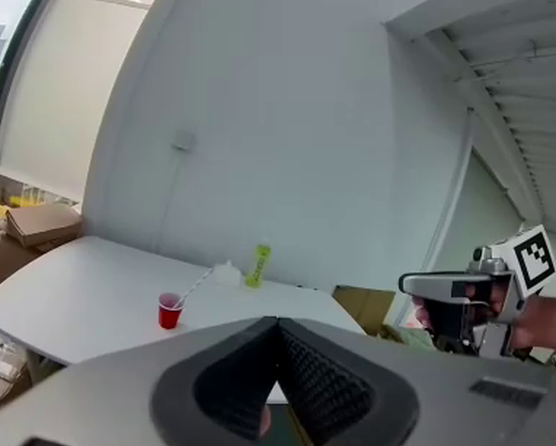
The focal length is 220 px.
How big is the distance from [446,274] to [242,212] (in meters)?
0.867

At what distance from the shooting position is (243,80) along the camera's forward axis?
85.3 cm

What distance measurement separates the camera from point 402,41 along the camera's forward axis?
1063 millimetres

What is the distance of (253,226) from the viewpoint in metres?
1.039

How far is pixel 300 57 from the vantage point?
0.903 m

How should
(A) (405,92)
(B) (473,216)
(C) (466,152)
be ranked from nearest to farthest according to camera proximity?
(A) (405,92) → (C) (466,152) → (B) (473,216)

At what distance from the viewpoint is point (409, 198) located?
137.9cm

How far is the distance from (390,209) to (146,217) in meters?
1.379

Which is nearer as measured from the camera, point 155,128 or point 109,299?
point 109,299

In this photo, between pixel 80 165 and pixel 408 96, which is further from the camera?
pixel 408 96

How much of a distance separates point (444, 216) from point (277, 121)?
1581 millimetres

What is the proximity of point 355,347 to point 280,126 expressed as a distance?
1.015 meters

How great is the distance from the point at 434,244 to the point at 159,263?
76.39 inches

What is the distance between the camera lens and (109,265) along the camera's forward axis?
2.058ft

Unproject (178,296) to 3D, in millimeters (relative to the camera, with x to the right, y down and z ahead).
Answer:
(-260, 194, 532)

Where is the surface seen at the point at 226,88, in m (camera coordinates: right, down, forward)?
(-0.222, -0.579, 0.839)

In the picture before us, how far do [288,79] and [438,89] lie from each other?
48.96 inches

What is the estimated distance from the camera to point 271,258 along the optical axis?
111.3 cm

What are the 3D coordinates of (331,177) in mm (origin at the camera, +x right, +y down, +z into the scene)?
(278, -240, 1116)

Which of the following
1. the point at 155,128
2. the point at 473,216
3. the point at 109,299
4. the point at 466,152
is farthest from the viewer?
the point at 473,216

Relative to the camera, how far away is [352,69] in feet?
3.294

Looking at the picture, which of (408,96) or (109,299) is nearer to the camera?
(109,299)

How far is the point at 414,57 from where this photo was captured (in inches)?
44.11
